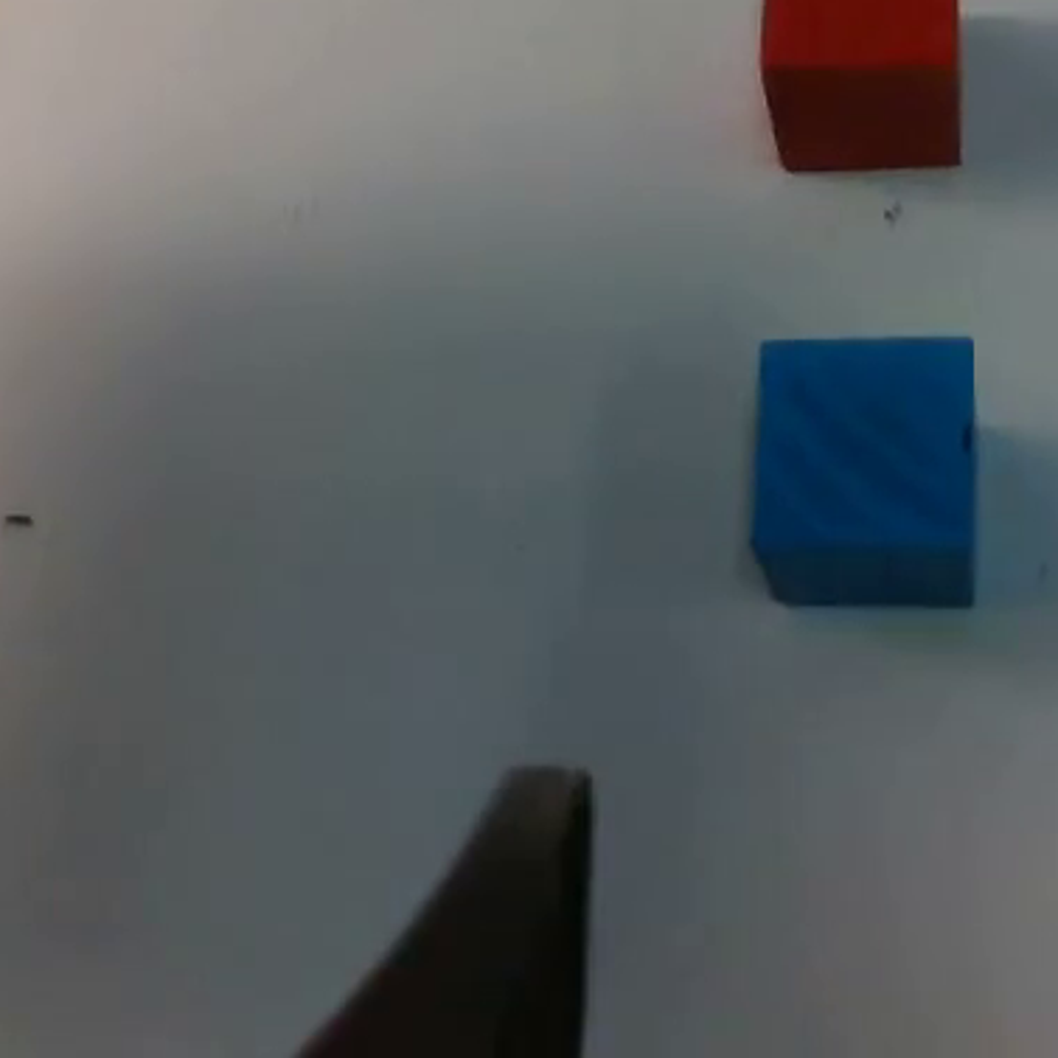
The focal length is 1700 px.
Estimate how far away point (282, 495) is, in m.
0.458
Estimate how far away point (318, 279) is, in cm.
48.5
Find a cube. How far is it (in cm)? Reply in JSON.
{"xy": [868, 425], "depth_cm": 38.0}
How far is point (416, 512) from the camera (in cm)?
44.9
